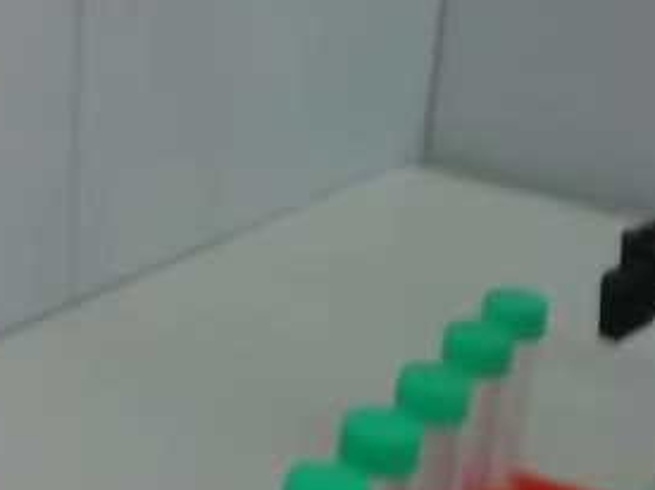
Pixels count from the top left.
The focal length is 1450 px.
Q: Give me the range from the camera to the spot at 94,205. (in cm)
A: 73.1 cm
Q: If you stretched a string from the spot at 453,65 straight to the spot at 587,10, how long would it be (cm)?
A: 10.3 cm
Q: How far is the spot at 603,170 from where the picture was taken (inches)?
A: 39.4 in
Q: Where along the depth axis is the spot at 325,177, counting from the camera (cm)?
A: 94.0 cm
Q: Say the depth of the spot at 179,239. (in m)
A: 0.808 m
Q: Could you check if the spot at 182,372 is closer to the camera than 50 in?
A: yes
